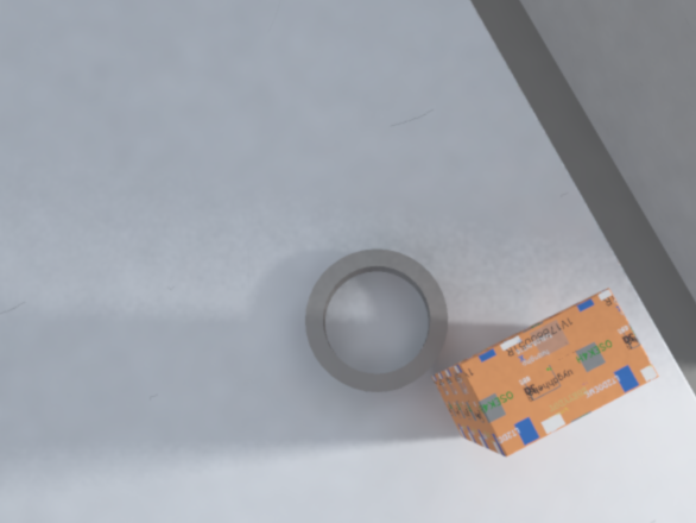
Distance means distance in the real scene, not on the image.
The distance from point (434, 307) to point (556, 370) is 18cm.
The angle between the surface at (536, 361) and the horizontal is 0°.
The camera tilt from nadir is 10°.
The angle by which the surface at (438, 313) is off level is 0°.
